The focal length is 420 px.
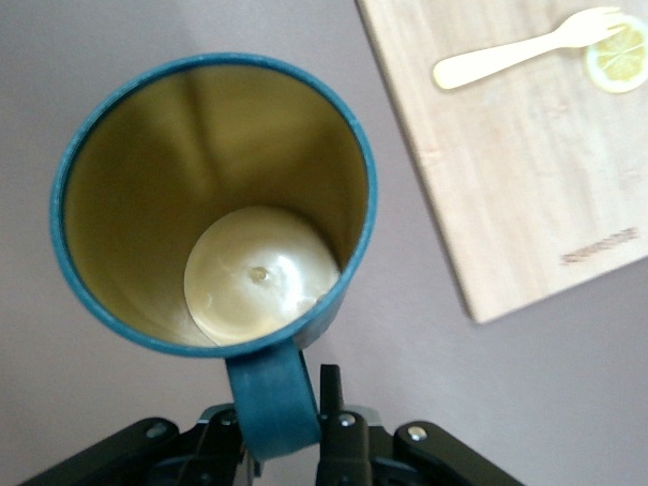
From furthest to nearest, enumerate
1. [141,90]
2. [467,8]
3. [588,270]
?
[588,270] → [467,8] → [141,90]

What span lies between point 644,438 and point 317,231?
40.3 centimetres

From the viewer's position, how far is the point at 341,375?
1.154ft

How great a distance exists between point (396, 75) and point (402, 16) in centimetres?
4.5

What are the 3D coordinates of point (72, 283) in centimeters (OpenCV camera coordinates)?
(-5.7, 0.9, 9.3)

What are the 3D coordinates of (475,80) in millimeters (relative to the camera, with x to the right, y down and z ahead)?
(120, -129, 329)

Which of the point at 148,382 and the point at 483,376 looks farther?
the point at 483,376

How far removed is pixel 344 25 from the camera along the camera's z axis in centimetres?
33.4

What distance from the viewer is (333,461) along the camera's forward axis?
0.303 ft

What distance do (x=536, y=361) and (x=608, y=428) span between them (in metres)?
0.098

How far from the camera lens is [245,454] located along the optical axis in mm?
105

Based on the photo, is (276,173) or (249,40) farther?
(249,40)

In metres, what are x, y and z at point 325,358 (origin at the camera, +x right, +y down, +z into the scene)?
(0.001, 0.097, 0.349)

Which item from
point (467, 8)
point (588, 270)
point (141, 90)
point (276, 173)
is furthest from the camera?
point (588, 270)

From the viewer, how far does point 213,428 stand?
114mm

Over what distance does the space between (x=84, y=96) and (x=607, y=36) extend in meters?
0.417

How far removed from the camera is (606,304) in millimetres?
366

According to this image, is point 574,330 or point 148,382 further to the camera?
point 574,330

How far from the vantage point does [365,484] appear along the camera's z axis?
8.6cm

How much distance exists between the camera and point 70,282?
0.093m

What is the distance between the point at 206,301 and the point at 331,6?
0.895ft

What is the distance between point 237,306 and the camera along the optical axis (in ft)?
0.559

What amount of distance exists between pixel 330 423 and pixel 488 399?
0.299 meters
